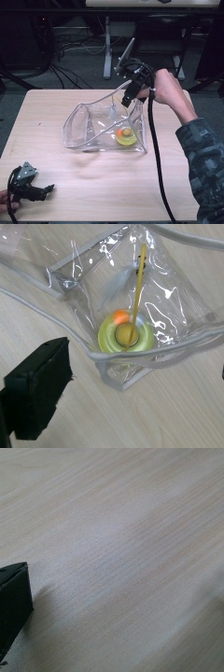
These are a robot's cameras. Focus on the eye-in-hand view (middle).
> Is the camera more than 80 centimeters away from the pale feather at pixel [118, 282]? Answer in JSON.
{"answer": false}
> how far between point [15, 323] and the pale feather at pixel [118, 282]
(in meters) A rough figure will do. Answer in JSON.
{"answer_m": 0.19}
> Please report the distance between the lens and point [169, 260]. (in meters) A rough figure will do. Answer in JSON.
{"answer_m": 0.36}
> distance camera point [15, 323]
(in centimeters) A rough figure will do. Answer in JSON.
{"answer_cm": 36}
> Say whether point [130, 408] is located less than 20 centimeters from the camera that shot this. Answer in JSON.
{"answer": false}
